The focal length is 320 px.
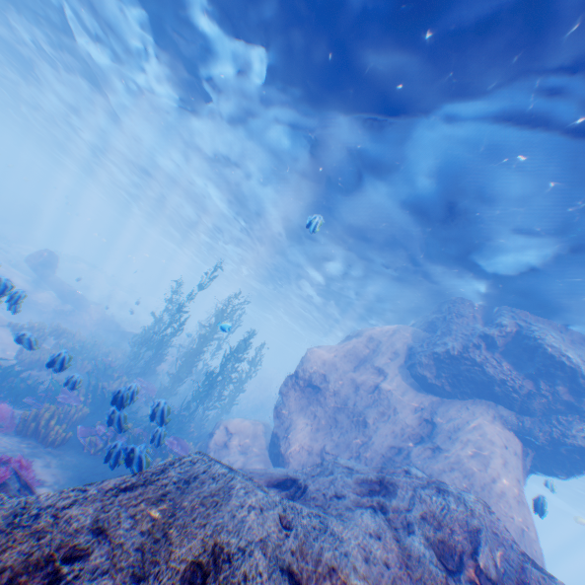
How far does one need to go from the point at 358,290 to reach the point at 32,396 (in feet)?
55.4

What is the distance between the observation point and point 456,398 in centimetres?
1184

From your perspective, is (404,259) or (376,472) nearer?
(376,472)

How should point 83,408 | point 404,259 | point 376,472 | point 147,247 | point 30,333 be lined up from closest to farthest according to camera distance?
point 376,472 < point 30,333 < point 83,408 < point 404,259 < point 147,247

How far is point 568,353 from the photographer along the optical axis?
32.9ft

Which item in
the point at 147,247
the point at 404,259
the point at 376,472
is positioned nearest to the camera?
the point at 376,472

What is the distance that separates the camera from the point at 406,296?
17300 mm

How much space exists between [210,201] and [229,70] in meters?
12.9

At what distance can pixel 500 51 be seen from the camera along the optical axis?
5.95 m

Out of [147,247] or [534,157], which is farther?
[147,247]

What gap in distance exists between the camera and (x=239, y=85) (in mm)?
10990

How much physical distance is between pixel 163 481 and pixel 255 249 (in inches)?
941

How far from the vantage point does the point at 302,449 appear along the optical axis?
461 inches

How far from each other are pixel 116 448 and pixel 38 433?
426 cm

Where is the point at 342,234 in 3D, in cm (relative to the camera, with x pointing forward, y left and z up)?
(1561, -253, 290)

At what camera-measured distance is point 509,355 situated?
11.3 meters

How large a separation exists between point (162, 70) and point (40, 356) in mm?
12807

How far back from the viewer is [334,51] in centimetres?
792

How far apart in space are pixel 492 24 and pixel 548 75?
1.42m

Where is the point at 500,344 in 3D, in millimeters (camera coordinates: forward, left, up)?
(11444, -7677, -1918)

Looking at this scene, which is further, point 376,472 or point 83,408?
point 83,408

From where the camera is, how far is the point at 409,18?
637 cm

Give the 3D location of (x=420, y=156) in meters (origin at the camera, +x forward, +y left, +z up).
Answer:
(9.04, -3.73, 3.94)
